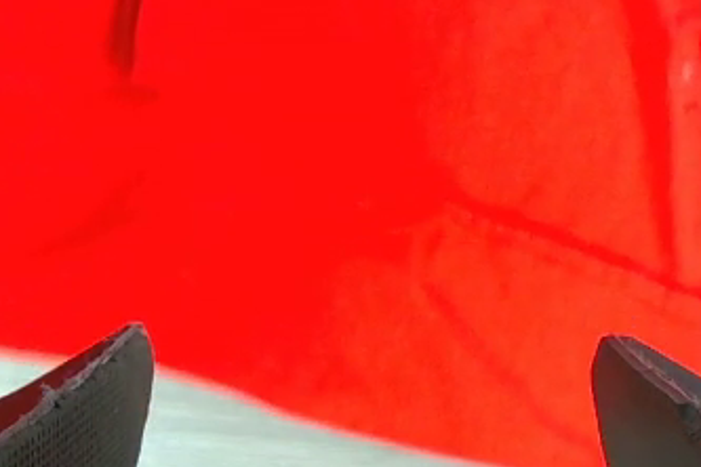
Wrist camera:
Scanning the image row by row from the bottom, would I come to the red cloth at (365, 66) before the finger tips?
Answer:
No.
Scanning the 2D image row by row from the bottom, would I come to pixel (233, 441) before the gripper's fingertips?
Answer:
Yes.
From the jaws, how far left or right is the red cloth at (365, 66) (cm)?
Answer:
Left by 0.8 centimeters.
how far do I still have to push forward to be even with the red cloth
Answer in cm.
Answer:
18.9 centimeters.
